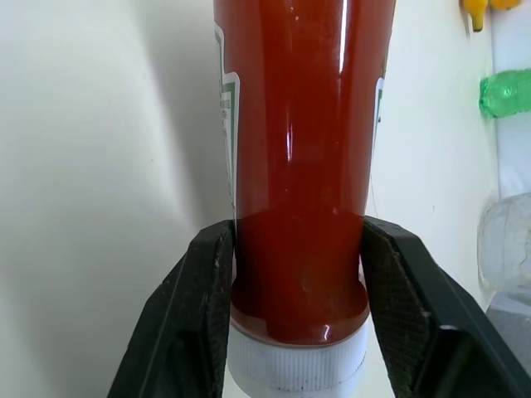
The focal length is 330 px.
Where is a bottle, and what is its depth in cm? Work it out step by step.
Pixel: (504, 91)
Edge pixels: (505, 71), (505, 116)
Size in the image = 116 − 71 = 45 px
True size ≈ 6.1 cm
Distance = focal length × true size / size in the image = 330 × 6.1 / 45 = 44.7 cm
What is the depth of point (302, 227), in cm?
7.8
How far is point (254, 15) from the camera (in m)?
0.07
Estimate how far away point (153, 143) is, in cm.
12.2
